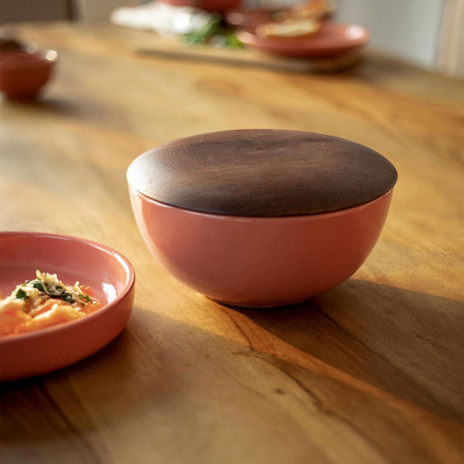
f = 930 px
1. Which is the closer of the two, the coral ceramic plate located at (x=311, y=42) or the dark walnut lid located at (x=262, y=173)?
The dark walnut lid
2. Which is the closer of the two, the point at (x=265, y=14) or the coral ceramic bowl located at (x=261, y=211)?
The coral ceramic bowl located at (x=261, y=211)
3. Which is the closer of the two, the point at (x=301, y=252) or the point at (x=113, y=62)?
The point at (x=301, y=252)
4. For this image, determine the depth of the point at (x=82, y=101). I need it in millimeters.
~1169mm
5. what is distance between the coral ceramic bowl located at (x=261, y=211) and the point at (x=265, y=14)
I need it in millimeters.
~1140mm
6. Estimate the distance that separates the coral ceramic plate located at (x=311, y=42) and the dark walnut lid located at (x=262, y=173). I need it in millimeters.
~828mm
